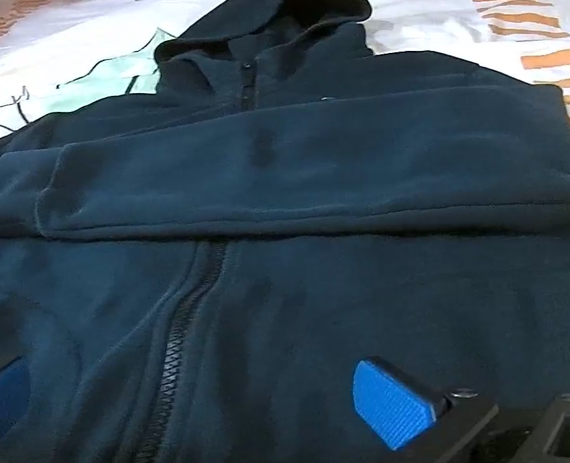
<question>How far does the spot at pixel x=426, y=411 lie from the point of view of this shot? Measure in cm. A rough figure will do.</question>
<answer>Around 9 centimetres.</answer>
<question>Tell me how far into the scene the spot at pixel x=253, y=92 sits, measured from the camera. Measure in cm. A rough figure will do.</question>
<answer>Around 38 centimetres.</answer>
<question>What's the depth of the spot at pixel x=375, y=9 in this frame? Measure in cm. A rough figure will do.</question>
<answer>It's about 52 centimetres away.</answer>
